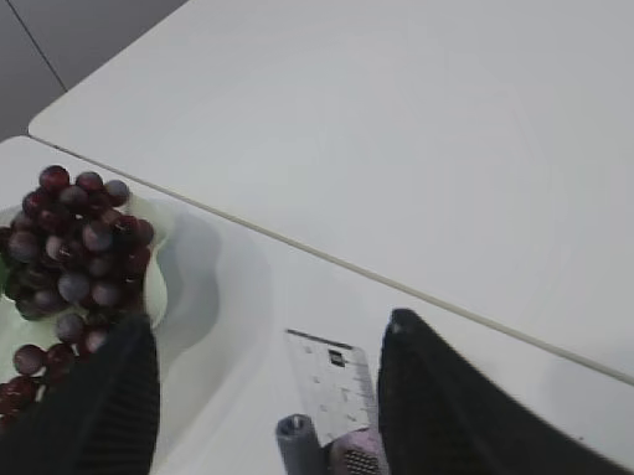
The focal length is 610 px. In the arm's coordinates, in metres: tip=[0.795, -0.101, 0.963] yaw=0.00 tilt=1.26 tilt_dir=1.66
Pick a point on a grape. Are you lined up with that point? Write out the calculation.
Grape: at (29, 357)
Going straight down, the gripper lands: below the picture
Gap right in the picture ~ -0.196 m
Gap up in the picture ~ 0.144 m
Picture right, in the arm's axes = (cos(yaw), sin(yaw)) = (cos(0.00), sin(0.00)) = (1.000, 0.000)
Picture up, in the arm's axes = (-sin(yaw), cos(yaw)) = (0.000, 1.000)
Move = gap right * picture right + gap up * picture up = -0.196 * (1.000, 0.000) + 0.144 * (0.000, 1.000) = (-0.196, 0.144) m
New position = tip + move = (0.795, -0.101) + (-0.196, 0.144) = (0.599, 0.043) m
Distance to move = sqrt((-0.196)**2 + 0.144**2) = 0.243 m
Lined up (within 0.02 m)? 0.243 >= 0.02, so no
